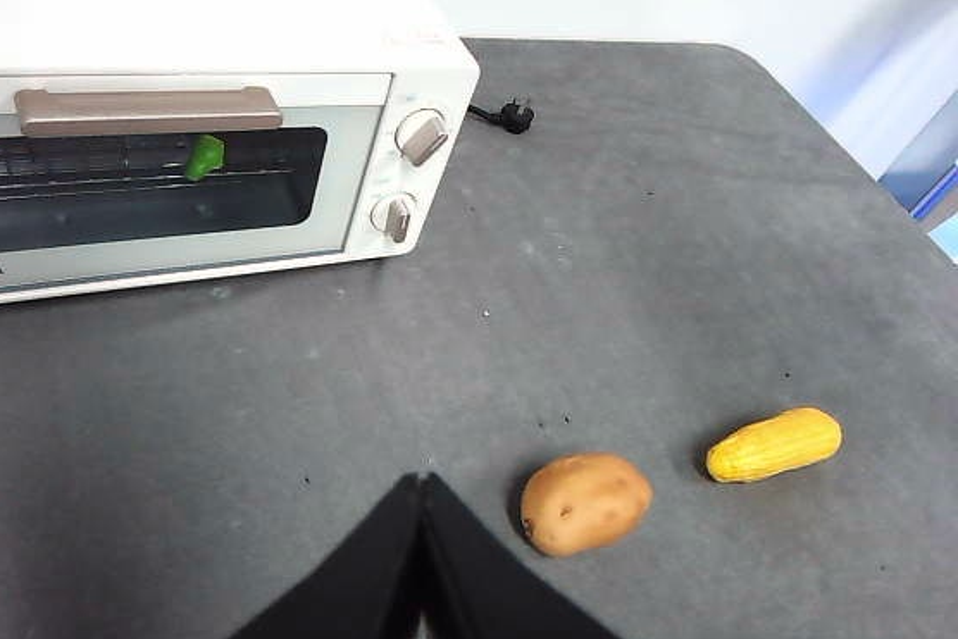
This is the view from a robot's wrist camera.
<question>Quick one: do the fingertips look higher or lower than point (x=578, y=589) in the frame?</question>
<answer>higher</answer>
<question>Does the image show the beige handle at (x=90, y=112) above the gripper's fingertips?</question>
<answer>yes</answer>
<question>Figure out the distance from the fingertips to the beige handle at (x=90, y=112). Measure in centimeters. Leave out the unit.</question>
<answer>34.2</answer>
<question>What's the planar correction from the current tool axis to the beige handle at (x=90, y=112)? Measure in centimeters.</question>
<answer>left 16.6, up 4.1</answer>
